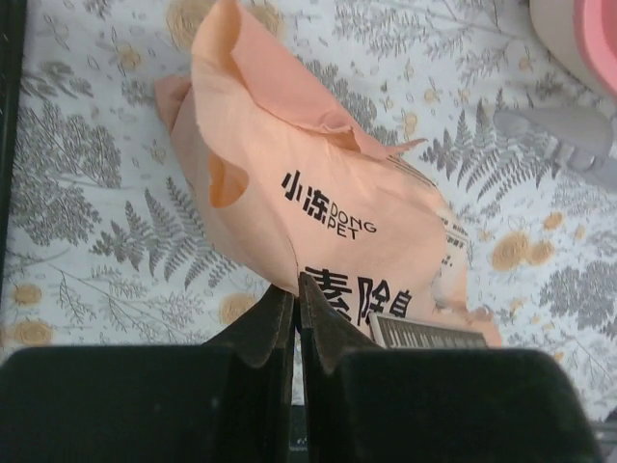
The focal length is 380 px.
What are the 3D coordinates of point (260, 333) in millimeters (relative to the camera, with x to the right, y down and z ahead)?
(-9, 22, 86)

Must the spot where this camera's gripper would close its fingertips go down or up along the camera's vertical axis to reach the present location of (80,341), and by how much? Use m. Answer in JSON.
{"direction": "down", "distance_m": 0.077}

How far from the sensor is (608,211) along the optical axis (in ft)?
1.352

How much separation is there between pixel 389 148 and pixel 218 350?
0.288 metres

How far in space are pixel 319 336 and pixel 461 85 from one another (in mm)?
301

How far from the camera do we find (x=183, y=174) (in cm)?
27.7

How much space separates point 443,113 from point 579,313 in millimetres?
346

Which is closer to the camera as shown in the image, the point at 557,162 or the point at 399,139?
the point at 399,139

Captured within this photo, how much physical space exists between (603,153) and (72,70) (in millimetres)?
403

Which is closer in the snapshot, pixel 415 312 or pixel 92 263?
pixel 415 312

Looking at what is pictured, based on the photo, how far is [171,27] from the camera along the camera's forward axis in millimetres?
250

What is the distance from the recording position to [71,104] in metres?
0.255

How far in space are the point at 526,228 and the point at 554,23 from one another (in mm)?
201

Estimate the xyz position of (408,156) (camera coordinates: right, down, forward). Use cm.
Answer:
(9.3, -6.8, 32.8)

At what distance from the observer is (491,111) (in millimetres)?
329

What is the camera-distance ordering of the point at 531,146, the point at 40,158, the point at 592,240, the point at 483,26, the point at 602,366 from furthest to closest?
the point at 602,366
the point at 592,240
the point at 531,146
the point at 483,26
the point at 40,158

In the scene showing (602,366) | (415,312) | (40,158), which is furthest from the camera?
(602,366)

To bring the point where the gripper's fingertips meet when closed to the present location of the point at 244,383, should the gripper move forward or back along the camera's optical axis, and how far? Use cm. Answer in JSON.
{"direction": "back", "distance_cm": 10.5}

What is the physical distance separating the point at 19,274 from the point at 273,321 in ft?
0.969

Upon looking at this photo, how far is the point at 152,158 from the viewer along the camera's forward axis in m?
0.282

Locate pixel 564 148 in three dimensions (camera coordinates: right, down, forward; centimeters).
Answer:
(25.4, -8.4, 36.1)

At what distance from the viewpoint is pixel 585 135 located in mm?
290

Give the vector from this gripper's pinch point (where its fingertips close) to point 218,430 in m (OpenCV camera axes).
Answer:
(-0.006, -0.001, -0.116)

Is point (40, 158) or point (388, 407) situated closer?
point (388, 407)

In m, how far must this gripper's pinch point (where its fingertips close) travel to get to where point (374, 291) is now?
0.051

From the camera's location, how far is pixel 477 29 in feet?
0.970

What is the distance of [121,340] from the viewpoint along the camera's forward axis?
1.118 ft
